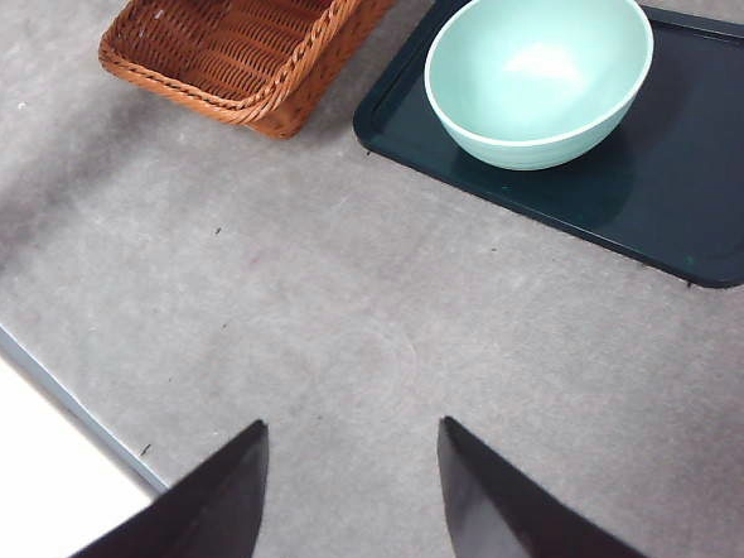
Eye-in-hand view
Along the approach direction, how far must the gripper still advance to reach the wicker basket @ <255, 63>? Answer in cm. The forward offset of the wicker basket from the gripper's fingertips along the gripper's pointing direction is 39 centimeters.
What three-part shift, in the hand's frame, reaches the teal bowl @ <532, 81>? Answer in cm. Along the gripper's own axes, the teal bowl is offset from the fingertips by 12 centimeters to the right, 7 centimeters up and 29 centimeters forward.
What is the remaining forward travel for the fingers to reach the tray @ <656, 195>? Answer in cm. Moving straight along its axis, the tool tip reaches the level of the tray @ <656, 195> after 22 centimeters.
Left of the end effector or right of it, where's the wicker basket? For alignment with the wicker basket, the direction of travel is left.
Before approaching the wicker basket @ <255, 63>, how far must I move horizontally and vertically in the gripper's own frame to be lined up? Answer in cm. The in-plane displacement from the gripper axis to the wicker basket @ <255, 63> amounts to 8 centimeters to the left and 8 centimeters up.
